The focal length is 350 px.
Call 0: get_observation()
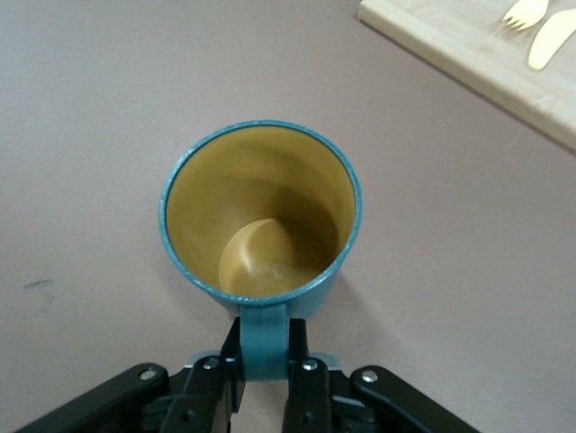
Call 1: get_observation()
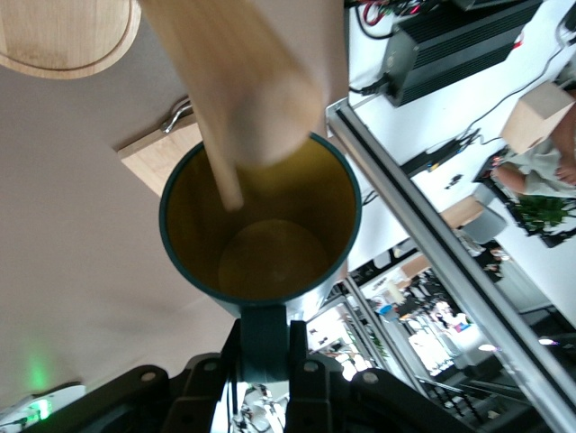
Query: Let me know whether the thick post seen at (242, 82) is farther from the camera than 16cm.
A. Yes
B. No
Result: B
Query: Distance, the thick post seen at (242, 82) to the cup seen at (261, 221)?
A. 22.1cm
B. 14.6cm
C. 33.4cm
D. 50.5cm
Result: B
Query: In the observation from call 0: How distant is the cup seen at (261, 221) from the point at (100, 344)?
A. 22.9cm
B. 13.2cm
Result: B
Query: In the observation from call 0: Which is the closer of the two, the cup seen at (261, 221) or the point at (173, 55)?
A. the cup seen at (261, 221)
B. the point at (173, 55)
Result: A
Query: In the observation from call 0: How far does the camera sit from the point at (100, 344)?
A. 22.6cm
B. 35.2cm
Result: A
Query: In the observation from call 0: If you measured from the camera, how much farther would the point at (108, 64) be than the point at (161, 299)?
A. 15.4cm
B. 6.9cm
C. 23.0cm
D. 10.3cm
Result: D
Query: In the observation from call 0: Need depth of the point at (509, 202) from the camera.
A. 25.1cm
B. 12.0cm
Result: A
